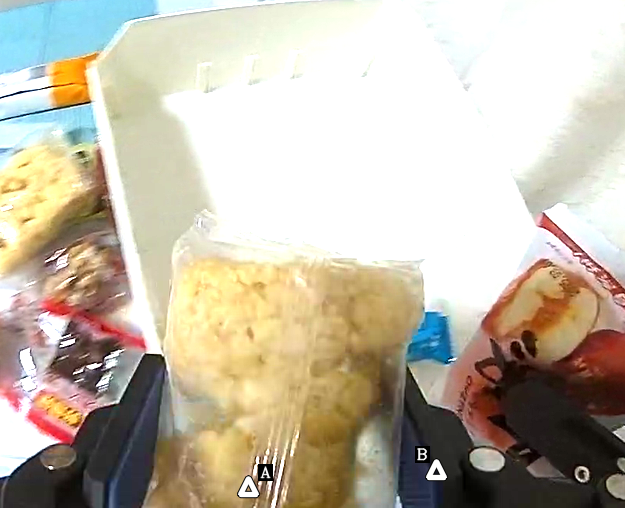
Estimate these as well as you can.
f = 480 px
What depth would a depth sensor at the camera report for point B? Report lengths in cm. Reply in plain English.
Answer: I'd estimate 7.8cm.
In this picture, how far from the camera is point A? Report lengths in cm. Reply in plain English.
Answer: Approximately 8.8cm.
